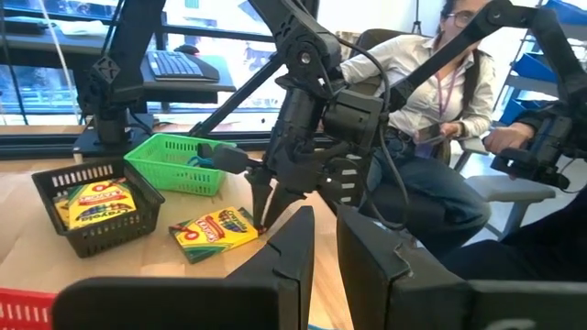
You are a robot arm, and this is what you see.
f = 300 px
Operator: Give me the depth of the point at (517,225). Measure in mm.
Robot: 815 millimeters.
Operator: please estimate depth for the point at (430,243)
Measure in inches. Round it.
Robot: 43 inches.
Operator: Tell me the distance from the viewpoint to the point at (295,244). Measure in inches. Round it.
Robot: 3 inches.
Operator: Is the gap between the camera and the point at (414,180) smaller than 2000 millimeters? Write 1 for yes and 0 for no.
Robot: 1
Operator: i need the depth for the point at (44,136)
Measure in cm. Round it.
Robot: 57 centimeters.
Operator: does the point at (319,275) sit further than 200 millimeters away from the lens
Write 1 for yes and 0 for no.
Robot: 1
